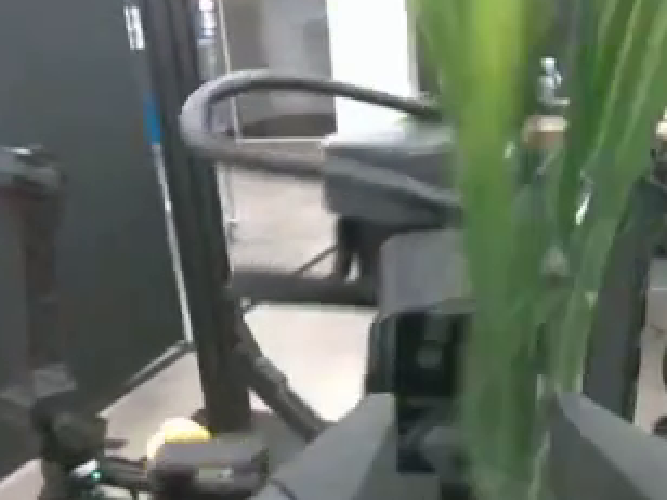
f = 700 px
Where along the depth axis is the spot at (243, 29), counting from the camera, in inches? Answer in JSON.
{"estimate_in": 204.1}
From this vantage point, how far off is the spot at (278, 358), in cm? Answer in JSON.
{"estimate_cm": 327.2}
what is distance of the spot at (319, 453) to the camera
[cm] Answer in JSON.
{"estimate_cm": 8.0}
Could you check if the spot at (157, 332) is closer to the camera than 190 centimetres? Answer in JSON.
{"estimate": false}
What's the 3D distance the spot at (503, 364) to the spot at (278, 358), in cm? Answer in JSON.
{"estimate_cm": 319.5}
